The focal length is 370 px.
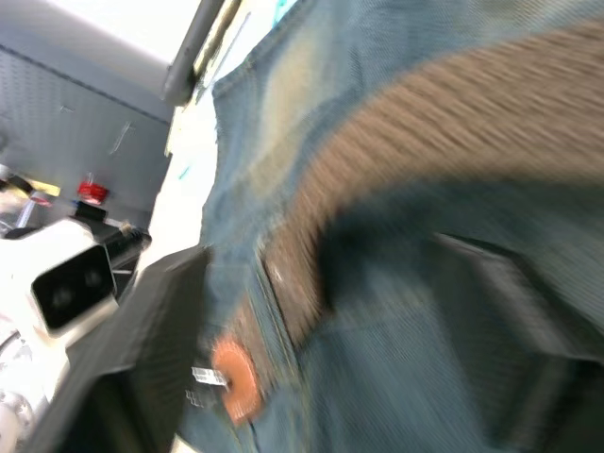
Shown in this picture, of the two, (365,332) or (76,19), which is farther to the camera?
(76,19)

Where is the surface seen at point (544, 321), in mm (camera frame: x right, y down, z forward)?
(40, 17, 60)

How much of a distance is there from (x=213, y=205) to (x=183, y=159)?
29.0cm

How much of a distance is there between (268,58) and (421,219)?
303mm

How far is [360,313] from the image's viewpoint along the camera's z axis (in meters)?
0.115

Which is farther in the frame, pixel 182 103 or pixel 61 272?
pixel 182 103

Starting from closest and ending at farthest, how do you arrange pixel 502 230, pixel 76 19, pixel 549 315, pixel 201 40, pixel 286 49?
pixel 549 315 < pixel 502 230 < pixel 286 49 < pixel 201 40 < pixel 76 19

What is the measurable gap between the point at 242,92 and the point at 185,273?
34.0cm

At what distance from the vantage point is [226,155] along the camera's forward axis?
37.3 centimetres

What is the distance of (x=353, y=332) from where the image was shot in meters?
0.115

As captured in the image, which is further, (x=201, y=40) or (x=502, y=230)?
(x=201, y=40)

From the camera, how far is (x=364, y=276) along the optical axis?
0.114 m

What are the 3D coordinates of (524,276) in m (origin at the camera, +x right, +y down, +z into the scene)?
(0.040, 0.010, 0.066)

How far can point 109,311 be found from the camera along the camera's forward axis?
0.683 feet

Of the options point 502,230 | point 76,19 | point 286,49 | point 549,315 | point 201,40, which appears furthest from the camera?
point 76,19

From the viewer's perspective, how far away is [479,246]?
7.8 cm

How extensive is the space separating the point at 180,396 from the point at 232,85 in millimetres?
381

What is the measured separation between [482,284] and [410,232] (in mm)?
34

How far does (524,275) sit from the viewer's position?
0.066 m

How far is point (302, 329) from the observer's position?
0.388 feet

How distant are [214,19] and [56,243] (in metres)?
0.427

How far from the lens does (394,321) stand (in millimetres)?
107

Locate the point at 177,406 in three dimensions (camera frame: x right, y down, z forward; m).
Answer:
(-0.024, 0.036, 0.071)
